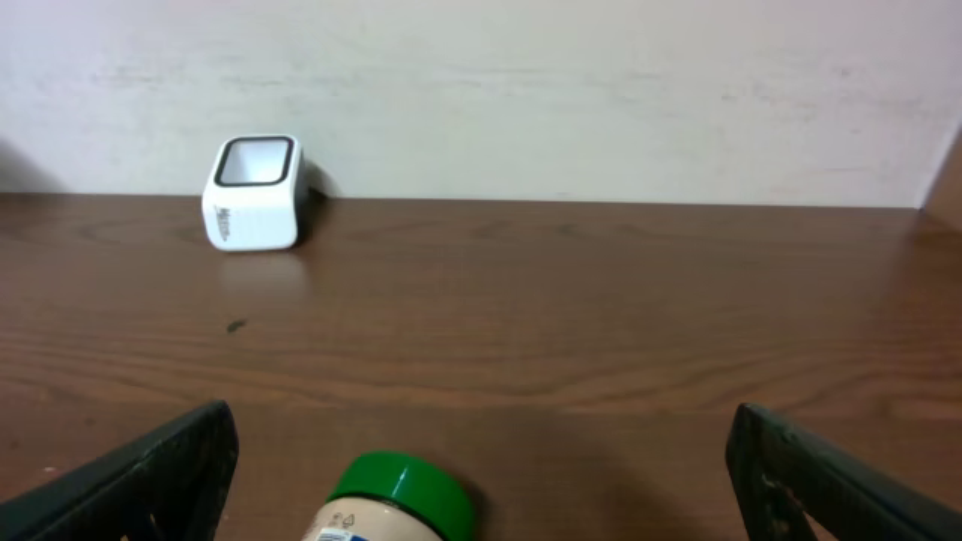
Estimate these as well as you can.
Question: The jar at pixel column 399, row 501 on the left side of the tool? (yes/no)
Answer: yes

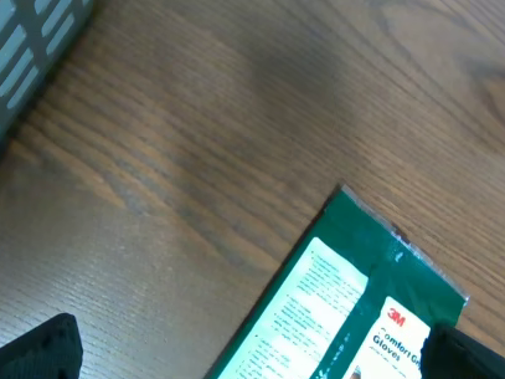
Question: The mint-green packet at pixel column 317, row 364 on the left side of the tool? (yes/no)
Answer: no

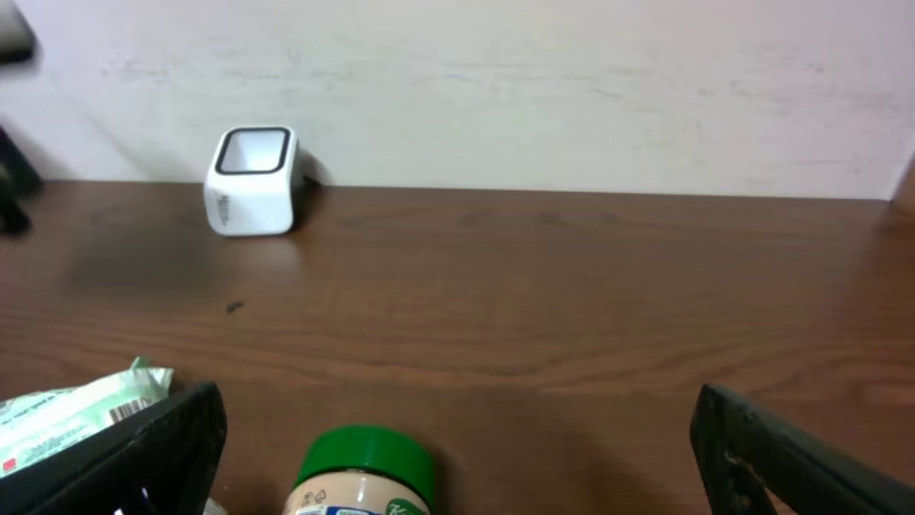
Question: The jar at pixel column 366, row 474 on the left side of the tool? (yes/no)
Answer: yes

